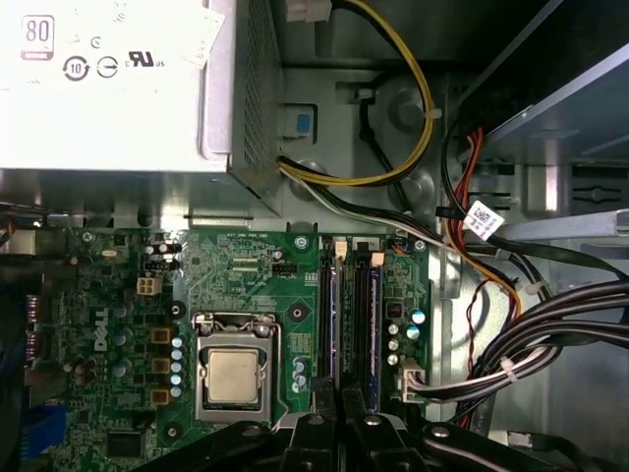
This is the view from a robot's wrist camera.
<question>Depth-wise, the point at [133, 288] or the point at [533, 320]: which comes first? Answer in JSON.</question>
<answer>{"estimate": "point at [533, 320]"}</answer>
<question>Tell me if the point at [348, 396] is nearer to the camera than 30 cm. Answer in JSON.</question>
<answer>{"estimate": true}</answer>
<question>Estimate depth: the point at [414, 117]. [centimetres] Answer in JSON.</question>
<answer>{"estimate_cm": 25.1}</answer>
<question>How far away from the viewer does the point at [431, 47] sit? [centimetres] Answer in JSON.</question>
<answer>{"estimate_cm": 21.5}</answer>
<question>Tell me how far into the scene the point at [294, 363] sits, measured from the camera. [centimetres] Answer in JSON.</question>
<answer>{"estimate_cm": 23.5}</answer>
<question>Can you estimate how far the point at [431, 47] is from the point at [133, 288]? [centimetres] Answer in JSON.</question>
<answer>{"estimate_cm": 22.3}</answer>
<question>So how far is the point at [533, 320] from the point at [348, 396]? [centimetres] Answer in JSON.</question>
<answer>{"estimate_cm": 10.1}</answer>
